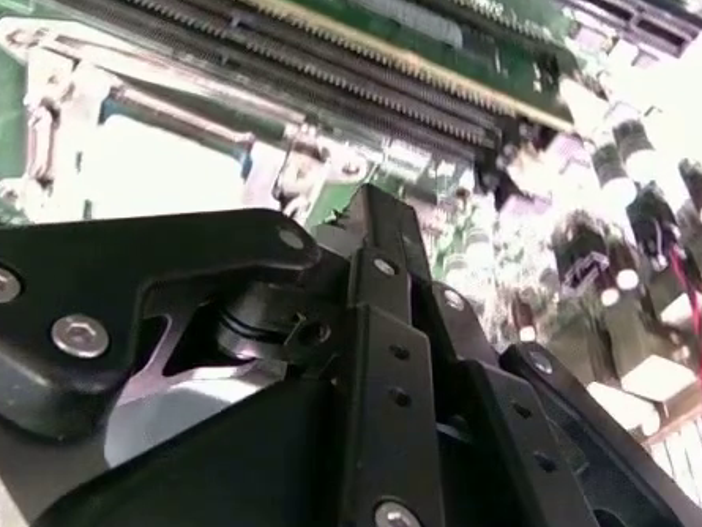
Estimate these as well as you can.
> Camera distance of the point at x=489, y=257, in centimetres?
It's roughly 18.5 centimetres from the lens.
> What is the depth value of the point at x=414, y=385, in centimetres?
The camera is 8.9 centimetres from the point at x=414, y=385.
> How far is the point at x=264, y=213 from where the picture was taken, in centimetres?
Roughly 11.7 centimetres from the viewpoint.
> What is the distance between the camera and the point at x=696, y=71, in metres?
That's 0.150 metres.
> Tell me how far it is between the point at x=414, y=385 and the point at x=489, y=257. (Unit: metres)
0.103 metres
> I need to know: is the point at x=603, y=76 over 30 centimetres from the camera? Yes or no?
no
